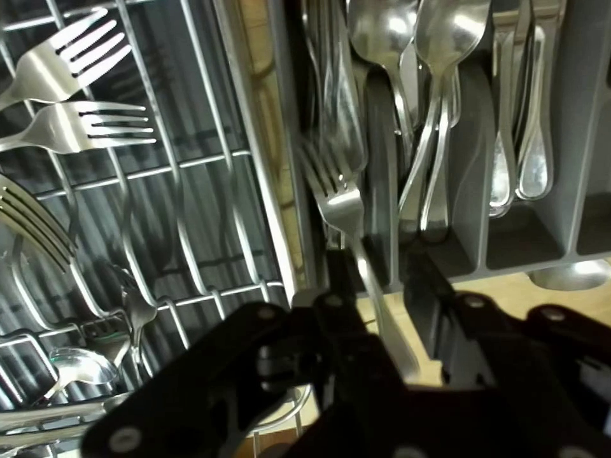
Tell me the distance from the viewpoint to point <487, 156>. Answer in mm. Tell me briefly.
Looks like 303 millimetres.

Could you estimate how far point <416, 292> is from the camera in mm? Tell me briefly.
154 millimetres, roughly.

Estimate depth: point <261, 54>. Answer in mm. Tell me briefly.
It's roughly 258 millimetres from the lens.

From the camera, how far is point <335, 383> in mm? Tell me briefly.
Looks like 97 millimetres.

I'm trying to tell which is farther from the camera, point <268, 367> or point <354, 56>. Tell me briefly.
Point <354, 56> is deeper.

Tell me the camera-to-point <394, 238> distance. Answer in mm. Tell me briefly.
Its depth is about 317 millimetres.

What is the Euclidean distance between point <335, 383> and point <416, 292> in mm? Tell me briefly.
Around 65 millimetres, point to point.

